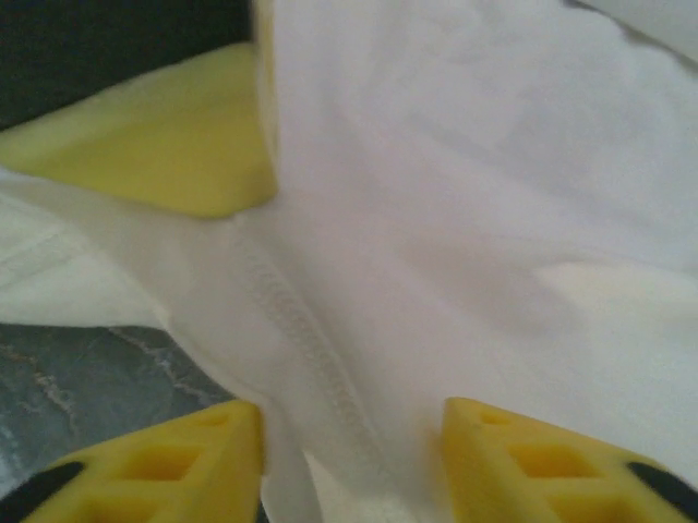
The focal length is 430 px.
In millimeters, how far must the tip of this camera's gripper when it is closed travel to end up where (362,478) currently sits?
34

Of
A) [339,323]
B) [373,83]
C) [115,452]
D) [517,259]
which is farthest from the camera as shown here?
[373,83]

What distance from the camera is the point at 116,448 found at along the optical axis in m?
0.069

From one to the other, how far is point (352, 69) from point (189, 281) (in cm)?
13.4

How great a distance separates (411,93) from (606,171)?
0.098 metres

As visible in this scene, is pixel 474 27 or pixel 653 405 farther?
pixel 474 27

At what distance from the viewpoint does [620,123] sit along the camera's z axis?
0.700ft

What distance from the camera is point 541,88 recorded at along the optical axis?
22.0 centimetres

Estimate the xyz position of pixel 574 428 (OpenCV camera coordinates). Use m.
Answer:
(0.071, 0.055, 0.136)

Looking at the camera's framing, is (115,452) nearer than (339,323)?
Yes

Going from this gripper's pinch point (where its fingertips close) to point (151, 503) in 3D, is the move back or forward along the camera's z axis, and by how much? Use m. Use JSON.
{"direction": "back", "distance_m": 0.036}

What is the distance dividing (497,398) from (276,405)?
7.1 cm

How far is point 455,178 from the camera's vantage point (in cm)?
18.2

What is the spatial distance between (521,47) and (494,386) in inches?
7.56

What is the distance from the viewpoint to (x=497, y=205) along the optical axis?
178 millimetres

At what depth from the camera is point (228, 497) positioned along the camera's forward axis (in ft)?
0.237

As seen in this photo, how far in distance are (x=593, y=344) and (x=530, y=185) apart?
0.072 meters

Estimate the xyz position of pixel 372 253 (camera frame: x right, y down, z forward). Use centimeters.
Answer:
(0.7, -0.2, 15.9)

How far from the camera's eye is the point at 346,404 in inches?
4.92

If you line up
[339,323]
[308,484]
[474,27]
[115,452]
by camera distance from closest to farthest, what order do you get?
[115,452]
[308,484]
[339,323]
[474,27]

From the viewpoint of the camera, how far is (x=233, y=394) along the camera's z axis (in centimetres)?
12.6

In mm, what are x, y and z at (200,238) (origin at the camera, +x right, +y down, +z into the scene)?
(-53, -7, 148)

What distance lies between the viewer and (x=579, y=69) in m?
0.232

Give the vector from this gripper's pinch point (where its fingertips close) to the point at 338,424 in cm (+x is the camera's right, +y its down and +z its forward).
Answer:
(-0.5, 1.3, 2.8)

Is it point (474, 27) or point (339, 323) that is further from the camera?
point (474, 27)

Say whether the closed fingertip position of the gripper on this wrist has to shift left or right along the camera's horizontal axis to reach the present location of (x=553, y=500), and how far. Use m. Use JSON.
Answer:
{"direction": "right", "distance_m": 0.027}

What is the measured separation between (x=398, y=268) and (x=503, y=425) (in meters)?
0.086
